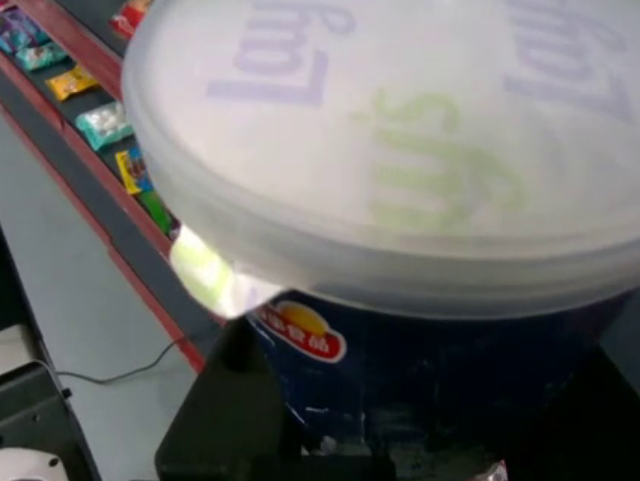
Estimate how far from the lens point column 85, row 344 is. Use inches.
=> ~53.8 in
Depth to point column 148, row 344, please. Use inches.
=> ~52.8 in
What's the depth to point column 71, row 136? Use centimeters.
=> ~116.4 cm
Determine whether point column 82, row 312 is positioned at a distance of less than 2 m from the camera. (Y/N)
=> Y
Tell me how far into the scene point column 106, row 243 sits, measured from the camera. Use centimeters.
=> ~149.8 cm
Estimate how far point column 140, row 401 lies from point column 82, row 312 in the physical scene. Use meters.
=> ~0.329 m
